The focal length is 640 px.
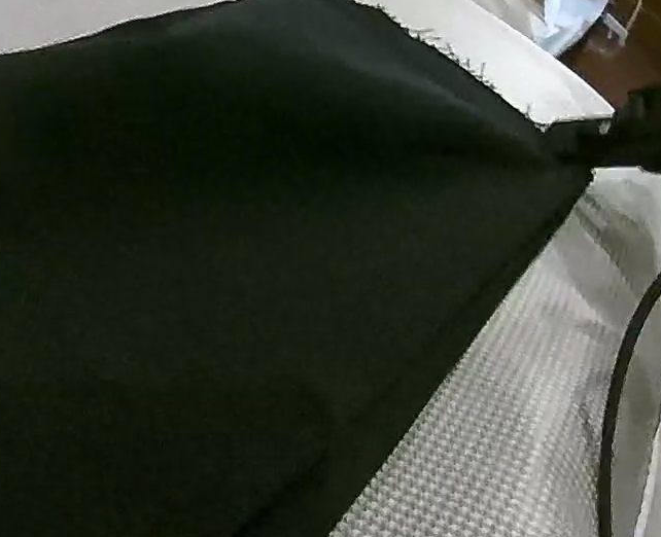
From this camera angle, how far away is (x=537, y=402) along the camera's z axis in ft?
0.634

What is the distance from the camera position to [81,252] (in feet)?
0.499

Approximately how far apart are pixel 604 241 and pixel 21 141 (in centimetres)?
25.3

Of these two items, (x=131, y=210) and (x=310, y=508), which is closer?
(x=310, y=508)

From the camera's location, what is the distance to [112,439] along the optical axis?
4.93 inches

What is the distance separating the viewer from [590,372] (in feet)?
0.712

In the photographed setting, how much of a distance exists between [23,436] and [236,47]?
170mm

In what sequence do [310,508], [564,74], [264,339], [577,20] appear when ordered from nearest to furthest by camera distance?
[310,508] < [264,339] < [564,74] < [577,20]

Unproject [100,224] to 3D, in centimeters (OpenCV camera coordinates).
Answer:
(-5.9, -1.3, 16.0)

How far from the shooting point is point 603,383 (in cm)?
21.8

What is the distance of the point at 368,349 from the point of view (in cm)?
17.1

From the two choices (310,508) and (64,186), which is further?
(64,186)

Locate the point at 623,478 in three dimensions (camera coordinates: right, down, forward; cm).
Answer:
(10.5, 6.3, 19.5)

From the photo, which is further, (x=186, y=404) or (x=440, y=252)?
(x=440, y=252)

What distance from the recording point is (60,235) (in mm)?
153

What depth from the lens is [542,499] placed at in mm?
169

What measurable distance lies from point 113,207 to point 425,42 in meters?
0.258

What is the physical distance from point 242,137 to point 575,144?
0.638ft

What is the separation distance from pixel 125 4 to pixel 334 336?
21.3cm

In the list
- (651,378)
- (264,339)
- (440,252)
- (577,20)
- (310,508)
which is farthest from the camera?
(577,20)

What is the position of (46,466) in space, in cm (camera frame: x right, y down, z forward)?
(-5.7, 4.0, 11.5)

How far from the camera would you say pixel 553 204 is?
0.906 ft

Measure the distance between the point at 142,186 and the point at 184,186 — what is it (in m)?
0.012
